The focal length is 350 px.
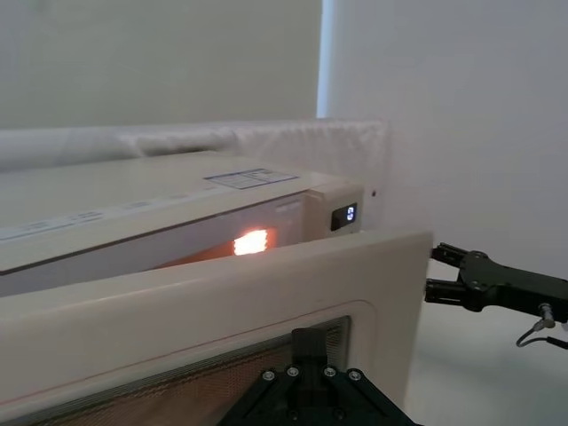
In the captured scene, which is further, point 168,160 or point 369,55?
point 369,55

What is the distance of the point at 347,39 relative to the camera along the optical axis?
0.968 meters

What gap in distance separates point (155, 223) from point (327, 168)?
2.108ft

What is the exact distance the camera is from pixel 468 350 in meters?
0.499

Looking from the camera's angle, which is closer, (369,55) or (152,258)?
(152,258)

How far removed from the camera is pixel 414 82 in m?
0.889

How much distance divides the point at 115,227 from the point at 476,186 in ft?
2.812

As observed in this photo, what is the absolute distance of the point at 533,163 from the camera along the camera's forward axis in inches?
30.63

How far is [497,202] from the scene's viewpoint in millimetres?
840

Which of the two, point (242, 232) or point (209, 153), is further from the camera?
point (209, 153)

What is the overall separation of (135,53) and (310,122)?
1.222ft

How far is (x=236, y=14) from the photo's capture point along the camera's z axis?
72.8 centimetres

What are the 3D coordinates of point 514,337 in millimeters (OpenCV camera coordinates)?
(344, 189, 528)

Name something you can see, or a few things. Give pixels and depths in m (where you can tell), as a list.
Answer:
- door (223, 294)
- lamp (250, 242): 0.315 m

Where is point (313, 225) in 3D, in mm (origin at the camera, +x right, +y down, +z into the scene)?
(27, 13, 361)

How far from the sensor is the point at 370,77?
0.955 m

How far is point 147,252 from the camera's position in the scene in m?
0.227

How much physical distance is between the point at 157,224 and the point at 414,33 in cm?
86.7
